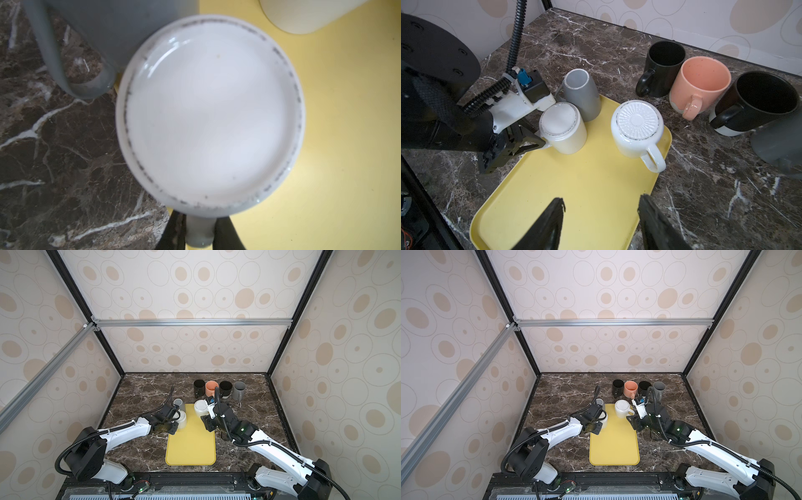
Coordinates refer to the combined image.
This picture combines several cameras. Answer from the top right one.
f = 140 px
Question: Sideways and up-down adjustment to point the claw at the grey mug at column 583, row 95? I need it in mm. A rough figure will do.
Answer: In its own frame, the gripper should go toward the grey mug at column 583, row 95 by 33 mm to the left and 7 mm up.

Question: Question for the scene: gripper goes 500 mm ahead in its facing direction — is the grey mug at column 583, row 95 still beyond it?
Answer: no

